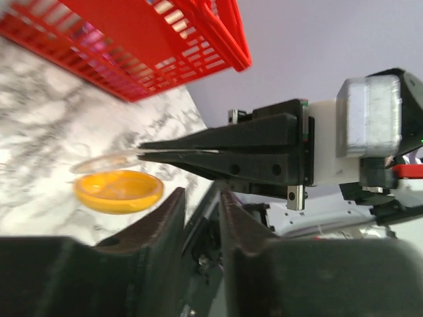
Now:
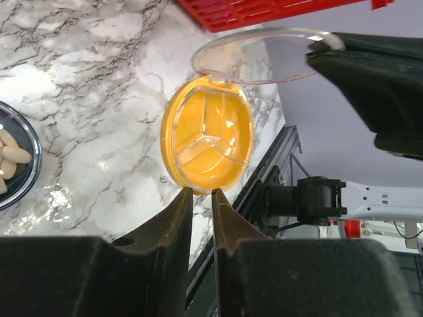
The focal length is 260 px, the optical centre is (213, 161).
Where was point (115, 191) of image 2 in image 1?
hidden
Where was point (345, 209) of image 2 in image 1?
[272, 227]
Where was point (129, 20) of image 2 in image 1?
[53, 107]
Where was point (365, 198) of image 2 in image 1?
[286, 214]
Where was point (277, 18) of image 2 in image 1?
[177, 86]
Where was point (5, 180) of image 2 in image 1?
out of view
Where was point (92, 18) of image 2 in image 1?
[19, 111]
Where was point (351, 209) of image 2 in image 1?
[277, 226]
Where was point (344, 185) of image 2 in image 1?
[268, 207]
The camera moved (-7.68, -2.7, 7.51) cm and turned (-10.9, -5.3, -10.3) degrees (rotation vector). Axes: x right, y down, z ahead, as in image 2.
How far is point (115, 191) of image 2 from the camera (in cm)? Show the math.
Match in image 1: hidden, so can't triangulate
Depth by eye ≈ 25.1 cm
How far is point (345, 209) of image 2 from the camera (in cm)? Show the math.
Match in image 1: (272, 227)
Lens distortion: small
Corrected for the turn = (272, 227) rotated by (10.9, 5.3, 10.3) degrees = (287, 189)
Parallax in x = 287 - 345 = -58 px
Pixels from centre = 287 - 213 = 74 px
Depth = (focal length × move right - pixels from centre × move ahead) / parallax = (260 × (-7.68) - 74 × 7.51) / (-58) = (-1996.8 - 555.74) / (-58) = -2552.54 / (-58) = 44.0 cm
